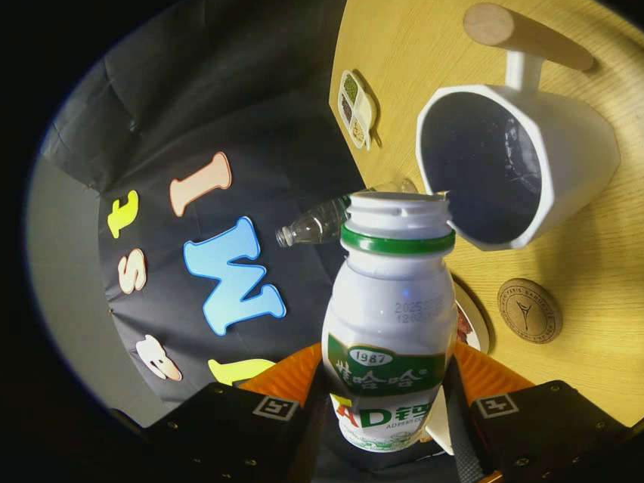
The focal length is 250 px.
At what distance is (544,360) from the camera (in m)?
0.171

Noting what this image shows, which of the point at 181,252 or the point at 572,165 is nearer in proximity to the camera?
the point at 572,165

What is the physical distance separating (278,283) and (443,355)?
63.1 centimetres

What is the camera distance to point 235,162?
2.561ft

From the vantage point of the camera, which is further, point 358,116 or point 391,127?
point 358,116

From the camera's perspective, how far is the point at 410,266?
79mm

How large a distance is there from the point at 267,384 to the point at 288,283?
0.593 metres

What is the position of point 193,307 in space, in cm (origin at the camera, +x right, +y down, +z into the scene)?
(-45.2, 24.2, 73.2)

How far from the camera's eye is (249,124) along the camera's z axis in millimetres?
799

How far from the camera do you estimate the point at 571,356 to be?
127 millimetres

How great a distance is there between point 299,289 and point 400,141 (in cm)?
50.1

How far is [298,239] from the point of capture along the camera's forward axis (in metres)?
0.336

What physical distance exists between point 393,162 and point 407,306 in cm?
35.9

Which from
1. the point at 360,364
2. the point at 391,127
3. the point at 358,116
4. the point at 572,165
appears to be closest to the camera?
the point at 572,165

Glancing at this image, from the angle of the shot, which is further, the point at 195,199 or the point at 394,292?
the point at 195,199

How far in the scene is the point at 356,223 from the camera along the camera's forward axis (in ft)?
0.287

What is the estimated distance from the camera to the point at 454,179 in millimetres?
116

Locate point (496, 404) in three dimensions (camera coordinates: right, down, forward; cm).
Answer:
(5.4, 6.6, 5.0)

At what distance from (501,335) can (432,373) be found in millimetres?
277

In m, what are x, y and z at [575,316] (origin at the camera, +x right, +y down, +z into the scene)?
(0.220, 0.082, 0.124)

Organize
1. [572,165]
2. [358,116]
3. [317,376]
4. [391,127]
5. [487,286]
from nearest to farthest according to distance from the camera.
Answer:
[572,165] → [317,376] → [487,286] → [391,127] → [358,116]

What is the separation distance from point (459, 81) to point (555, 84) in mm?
106

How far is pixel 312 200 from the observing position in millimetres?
709
